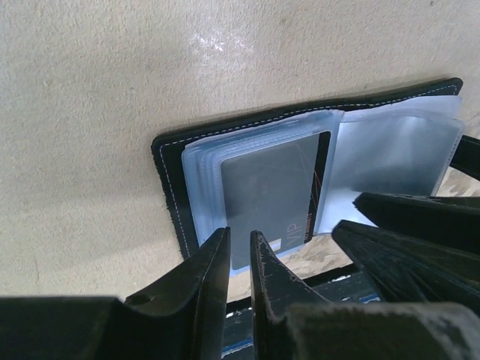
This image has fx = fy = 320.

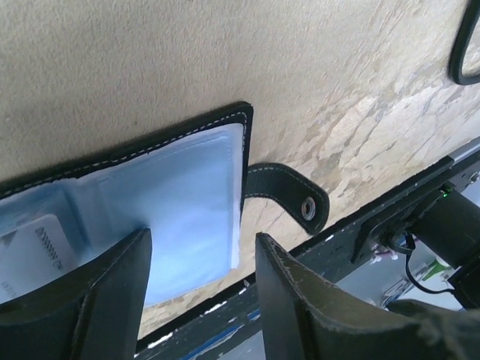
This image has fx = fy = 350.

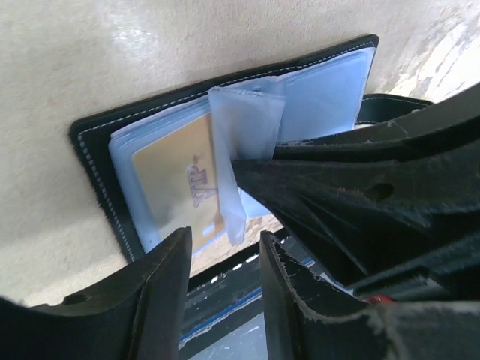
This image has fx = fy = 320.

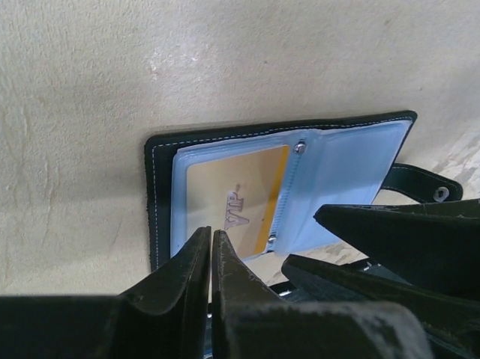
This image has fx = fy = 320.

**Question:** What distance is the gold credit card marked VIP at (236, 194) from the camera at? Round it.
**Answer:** 17 centimetres.

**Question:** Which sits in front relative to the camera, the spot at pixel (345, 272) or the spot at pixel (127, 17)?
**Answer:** The spot at pixel (127, 17).

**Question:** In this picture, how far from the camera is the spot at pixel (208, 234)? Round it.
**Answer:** 13 centimetres.

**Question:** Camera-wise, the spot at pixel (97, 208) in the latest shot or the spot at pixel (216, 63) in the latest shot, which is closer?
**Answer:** The spot at pixel (216, 63) in the latest shot.

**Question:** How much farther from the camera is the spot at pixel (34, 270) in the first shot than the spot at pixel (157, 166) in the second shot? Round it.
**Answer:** 4 centimetres.

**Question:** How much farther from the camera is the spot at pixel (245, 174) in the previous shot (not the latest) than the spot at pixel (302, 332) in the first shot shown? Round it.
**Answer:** 12 centimetres.

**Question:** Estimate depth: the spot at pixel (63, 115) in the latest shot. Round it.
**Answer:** 12 centimetres.

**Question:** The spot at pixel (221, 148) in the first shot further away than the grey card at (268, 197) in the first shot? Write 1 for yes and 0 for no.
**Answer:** 0

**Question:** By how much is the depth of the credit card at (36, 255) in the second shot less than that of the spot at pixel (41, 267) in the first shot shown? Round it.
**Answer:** 5 centimetres.

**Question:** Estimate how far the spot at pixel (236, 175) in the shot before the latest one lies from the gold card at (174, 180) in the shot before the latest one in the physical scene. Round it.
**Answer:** 3 centimetres.

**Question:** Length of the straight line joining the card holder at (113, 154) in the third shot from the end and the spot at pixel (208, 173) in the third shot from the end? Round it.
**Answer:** 4 centimetres.

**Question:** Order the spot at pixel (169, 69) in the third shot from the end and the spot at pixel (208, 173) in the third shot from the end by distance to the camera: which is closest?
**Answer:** The spot at pixel (169, 69) in the third shot from the end.

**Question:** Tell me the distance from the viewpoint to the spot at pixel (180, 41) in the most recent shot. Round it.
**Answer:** 12 centimetres.

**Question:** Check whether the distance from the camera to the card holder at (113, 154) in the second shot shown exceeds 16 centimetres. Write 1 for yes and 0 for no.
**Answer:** 0

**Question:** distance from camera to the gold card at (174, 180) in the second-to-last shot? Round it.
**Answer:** 15 centimetres.

